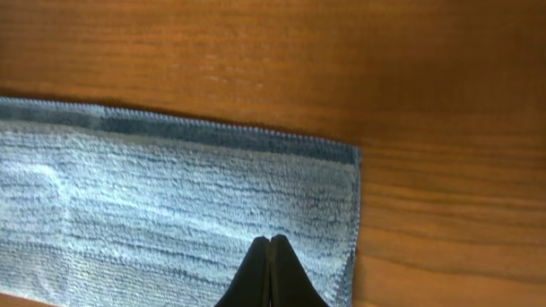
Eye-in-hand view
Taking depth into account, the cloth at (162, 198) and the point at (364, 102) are 121 mm apart.
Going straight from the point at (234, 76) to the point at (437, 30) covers 111 mm.
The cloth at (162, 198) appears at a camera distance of 158 mm.
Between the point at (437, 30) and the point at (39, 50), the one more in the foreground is the point at (437, 30).
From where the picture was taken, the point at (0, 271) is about 172 mm away.
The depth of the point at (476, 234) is 150 mm.
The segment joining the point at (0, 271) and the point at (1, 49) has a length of 140 mm.
